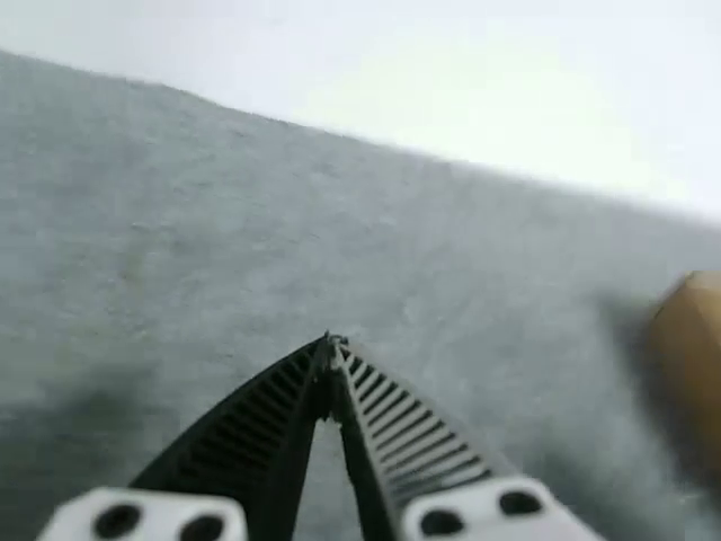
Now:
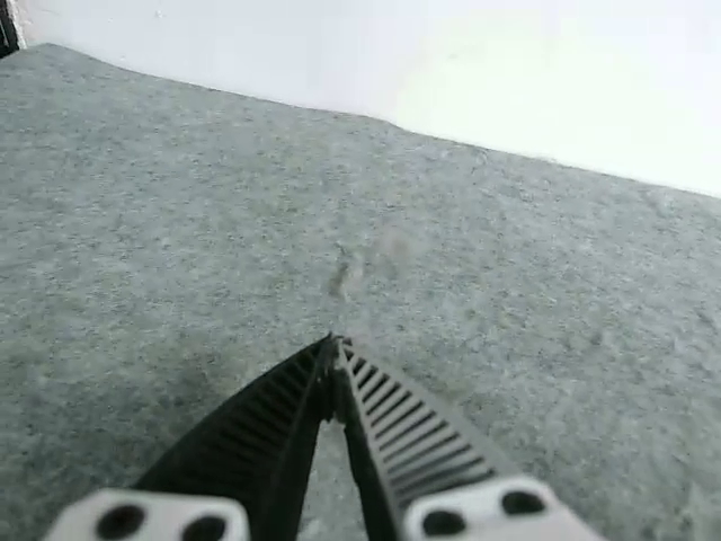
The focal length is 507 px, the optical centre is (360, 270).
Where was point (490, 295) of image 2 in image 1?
[298, 272]
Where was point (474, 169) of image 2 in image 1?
[285, 146]
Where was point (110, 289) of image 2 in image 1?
out of view
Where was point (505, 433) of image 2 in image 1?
hidden
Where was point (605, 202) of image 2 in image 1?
[408, 177]
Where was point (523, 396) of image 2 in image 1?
hidden
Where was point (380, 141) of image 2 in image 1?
[184, 114]
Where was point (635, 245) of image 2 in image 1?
[433, 216]
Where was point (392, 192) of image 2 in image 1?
[197, 168]
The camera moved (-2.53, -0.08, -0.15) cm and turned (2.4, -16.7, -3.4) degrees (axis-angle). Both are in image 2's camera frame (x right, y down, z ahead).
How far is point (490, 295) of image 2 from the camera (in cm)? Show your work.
In image 1: (298, 272)
Lens distortion: small
Without the rotation = (298, 272) rotated by (-2.4, 16.7, 3.4) degrees = (446, 294)
Parallax in x = 446 - 490 = -44 px
Pixels from centre = 446 - 360 = 86 px
Depth = (focal length * move right - pixels from centre * move ahead) / parallax = (507 * (-2.53) - 86 * (-0.15)) / (-44) = (-1282.71 - (-12.9)) / (-44) = -1269.81 / (-44) = 28.9 cm
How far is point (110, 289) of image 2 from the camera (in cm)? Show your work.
In image 1: out of view, so can't triangulate
Estimated depth ~ 26.4 cm
